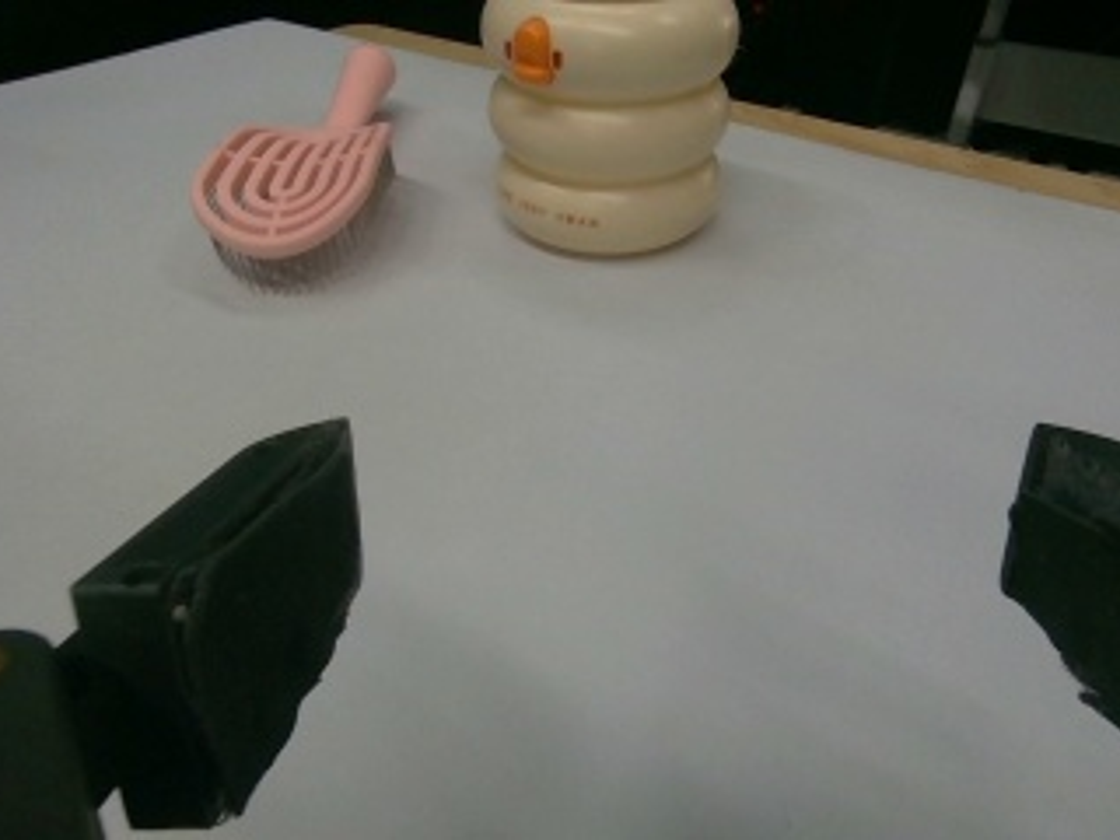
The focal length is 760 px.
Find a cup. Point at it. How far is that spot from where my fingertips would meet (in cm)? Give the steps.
Where the fingertips would meet: pixel (664, 463), depth ~ 11.2 cm
Cup: pixel (610, 120), depth ~ 28.6 cm
Ahead = object depth - fingertip depth = 28.6 - 11.2 = 17.4 cm
Right of the fingertips ~ -0.6 cm
Down from the fingertips ~ -11.9 cm
Straight-line distance = sqrt(ahead**2 + right**2 + down**2) = sqrt(17.4**2 + (-0.6)**2 + (-11.9)**2) = 21.1 cm
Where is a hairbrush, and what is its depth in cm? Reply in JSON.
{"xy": [299, 180], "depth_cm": 31.2}
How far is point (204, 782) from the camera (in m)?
0.06
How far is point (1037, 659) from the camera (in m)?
0.18
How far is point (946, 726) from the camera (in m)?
0.17
